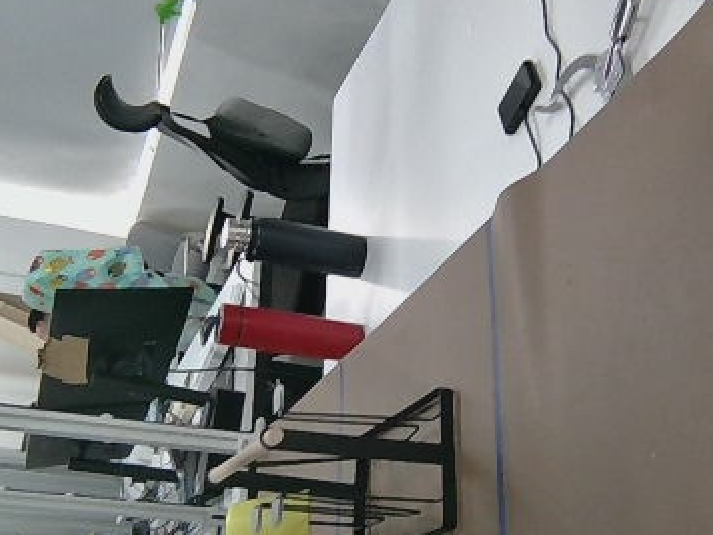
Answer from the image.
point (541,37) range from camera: 100.0 cm
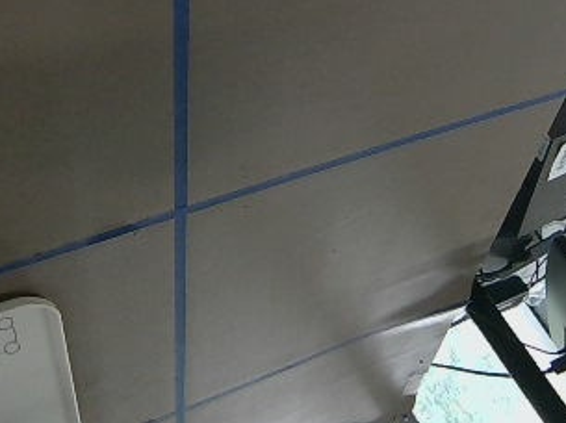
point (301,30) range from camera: 58.4 cm
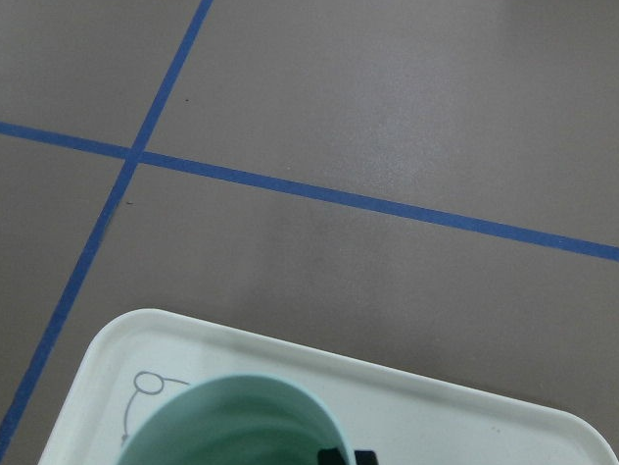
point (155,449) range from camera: 17.5 cm
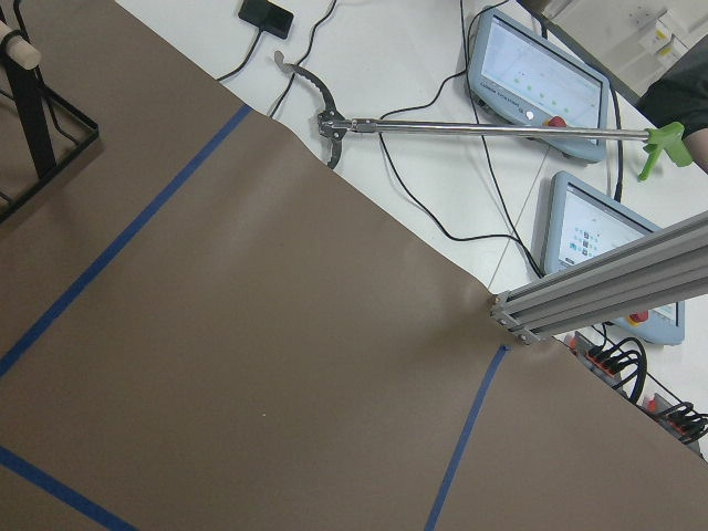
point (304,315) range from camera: 52.3 cm
